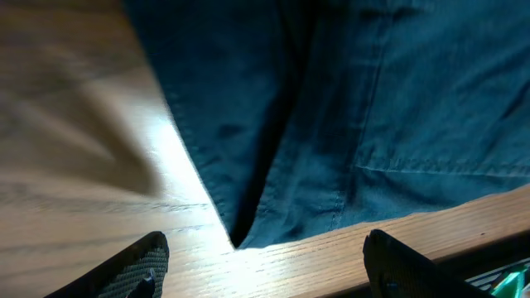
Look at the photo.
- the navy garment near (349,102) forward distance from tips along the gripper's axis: 3 centimeters
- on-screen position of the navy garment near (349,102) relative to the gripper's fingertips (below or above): above
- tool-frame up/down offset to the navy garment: 4 centimeters up
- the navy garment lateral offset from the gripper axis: 3 centimeters right
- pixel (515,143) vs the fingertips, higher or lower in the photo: higher
